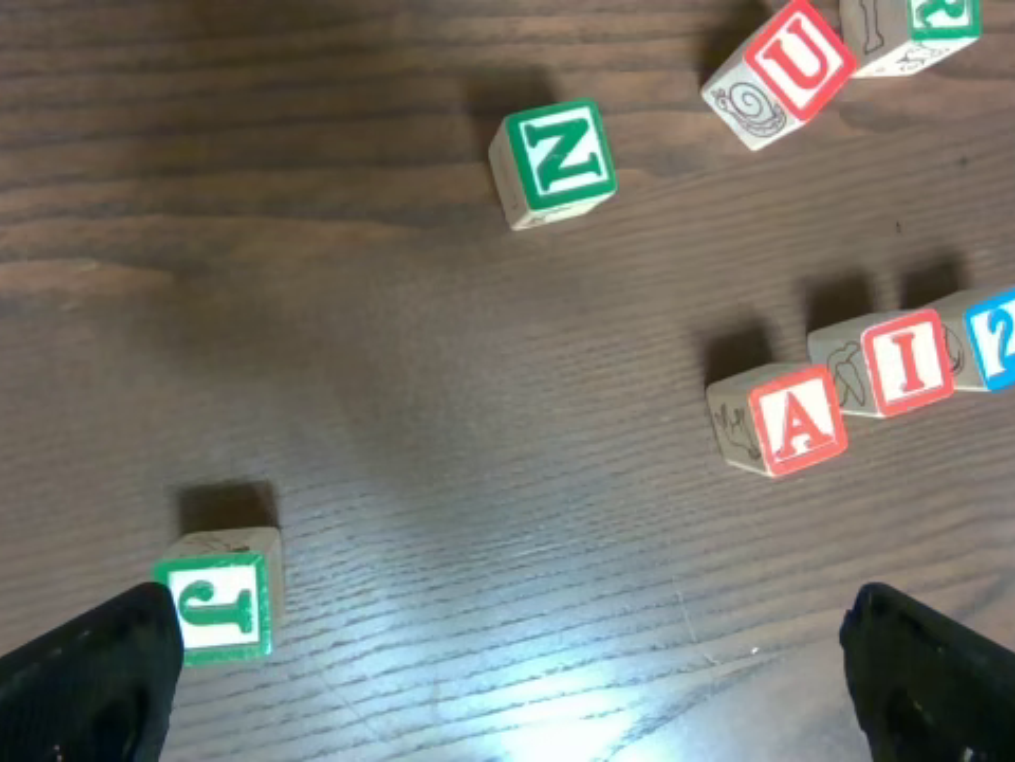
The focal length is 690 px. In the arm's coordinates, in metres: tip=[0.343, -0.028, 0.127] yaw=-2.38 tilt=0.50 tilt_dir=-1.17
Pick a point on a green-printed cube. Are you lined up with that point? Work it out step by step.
Green-printed cube: at (220, 572)
Where the gripper would land: (425, 485)
Offset right in the picture ≈ -0.058 m
Offset up in the picture ≈ -0.018 m
Picture right, in the arm's axes = (cos(yaw), sin(yaw)) = (cos(-2.38), sin(-2.38)) = (-0.724, -0.690)
Picture up, in the arm's axes = (-sin(yaw), cos(yaw)) = (0.690, -0.724)
Move = offset right × picture right + offset up × picture up = -0.058 × (-0.724, -0.690) + (-0.018) × (0.690, -0.724) = (0.030, 0.053) m
Target = tip + move = (0.343, -0.028) + (0.030, 0.053) = (0.373, 0.025) m
Distance to move = √(0.030² + 0.053²) = 0.061 m
Lined up (within 0.02 m)? 0.061 ≥ 0.02, so no
